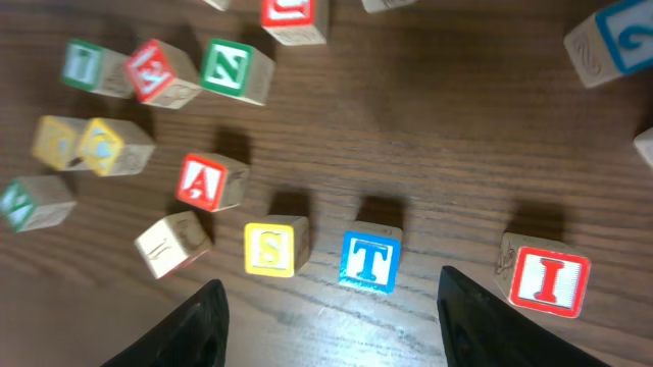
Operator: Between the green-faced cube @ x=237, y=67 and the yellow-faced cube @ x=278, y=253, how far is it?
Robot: 4 inches
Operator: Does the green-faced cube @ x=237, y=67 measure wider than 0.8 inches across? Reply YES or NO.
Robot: YES
